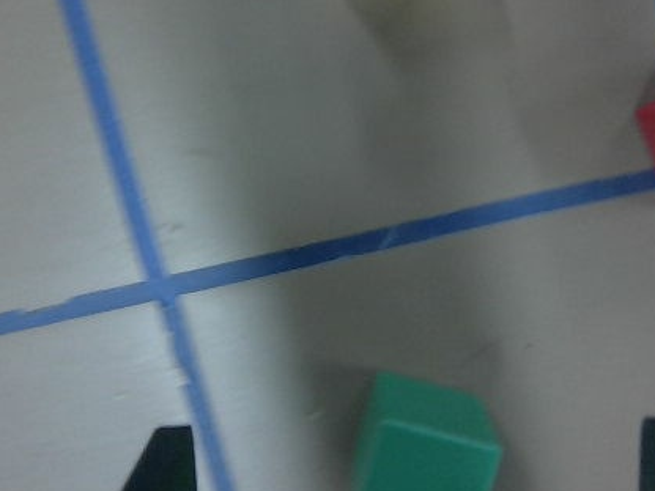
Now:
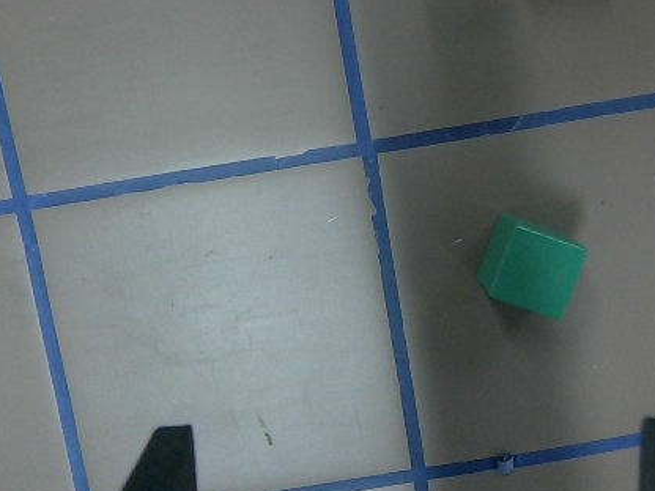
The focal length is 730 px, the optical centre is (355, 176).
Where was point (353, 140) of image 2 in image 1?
[140, 278]
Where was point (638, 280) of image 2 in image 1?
[589, 457]
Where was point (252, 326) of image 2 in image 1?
out of view
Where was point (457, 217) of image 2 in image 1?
[309, 383]
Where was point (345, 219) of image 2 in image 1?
[140, 396]
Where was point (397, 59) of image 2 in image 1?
[194, 152]
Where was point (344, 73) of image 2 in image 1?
[114, 179]
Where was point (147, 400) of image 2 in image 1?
out of view
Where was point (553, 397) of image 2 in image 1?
out of view
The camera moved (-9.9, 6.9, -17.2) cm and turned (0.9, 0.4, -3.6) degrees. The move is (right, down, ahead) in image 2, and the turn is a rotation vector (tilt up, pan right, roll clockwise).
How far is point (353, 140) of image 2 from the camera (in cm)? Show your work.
In image 1: (140, 278)
Lens distortion: small
With the camera's turn undone = (140, 278) rotated by (-0.9, -0.4, 3.6) degrees = (128, 276)
Shift in x = 128 - 353 = -225 px
Pixels from centre = 128 - 355 = -227 px
Depth = (focal length * move right - pixels from centre * move ahead) / shift = (730 * (-9.9) - (-227) * (-17.2)) / (-225) = (-7227 - 3904.4) / (-225) = -11131.4 / (-225) = 49.5 cm
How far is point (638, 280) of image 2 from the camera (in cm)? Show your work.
In image 1: (589, 457)
Lens distortion: small
With the camera's turn undone = (589, 457) rotated by (-0.9, -0.4, 3.6) degrees = (566, 484)
Shift in y = 484 - 280 = 204 px
Pixels from centre = 484 - 176 = 308 px
Depth = (focal length * move down - pixels from centre * move ahead) / shift = (730 * 6.9 - 308 * (-17.2)) / 204 = (5037 - (-5297.6)) / 204 = 10334.6 / 204 = 50.7 cm
